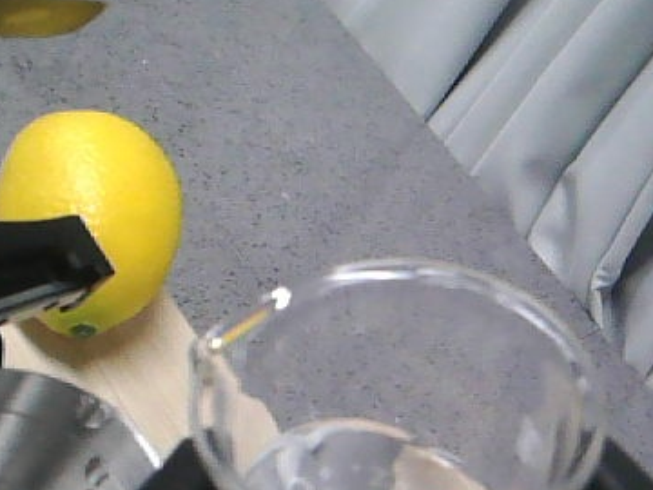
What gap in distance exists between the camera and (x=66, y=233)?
0.212 meters

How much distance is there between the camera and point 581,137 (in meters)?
0.603

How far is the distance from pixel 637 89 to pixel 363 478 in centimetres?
48.5

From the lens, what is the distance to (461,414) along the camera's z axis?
12.6 centimetres

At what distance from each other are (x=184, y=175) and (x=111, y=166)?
157 mm

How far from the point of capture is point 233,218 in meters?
0.465

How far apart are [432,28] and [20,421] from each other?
56.4cm

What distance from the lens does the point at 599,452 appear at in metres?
0.101

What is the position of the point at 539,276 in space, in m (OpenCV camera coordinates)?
(0.147, 0.022, 0.603)

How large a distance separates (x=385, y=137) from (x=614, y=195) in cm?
16.1

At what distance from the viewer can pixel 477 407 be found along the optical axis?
123 millimetres

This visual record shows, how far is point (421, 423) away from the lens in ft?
0.428

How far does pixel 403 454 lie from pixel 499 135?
51.5 cm

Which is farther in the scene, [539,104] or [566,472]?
[539,104]

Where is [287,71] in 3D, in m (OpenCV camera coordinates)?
(-0.026, -0.116, 0.603)

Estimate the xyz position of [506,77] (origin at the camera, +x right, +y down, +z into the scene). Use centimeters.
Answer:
(12.6, -11.8, 61.6)

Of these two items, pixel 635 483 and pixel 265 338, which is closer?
pixel 635 483

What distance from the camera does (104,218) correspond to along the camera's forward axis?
0.991 feet

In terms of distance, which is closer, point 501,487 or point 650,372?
point 501,487

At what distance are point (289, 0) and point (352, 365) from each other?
23.14 inches

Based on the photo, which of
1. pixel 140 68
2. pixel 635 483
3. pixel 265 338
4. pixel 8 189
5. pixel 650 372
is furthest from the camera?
pixel 650 372

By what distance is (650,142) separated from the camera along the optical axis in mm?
543

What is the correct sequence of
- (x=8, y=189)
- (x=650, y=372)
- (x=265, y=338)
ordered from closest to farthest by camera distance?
(x=265, y=338) → (x=8, y=189) → (x=650, y=372)
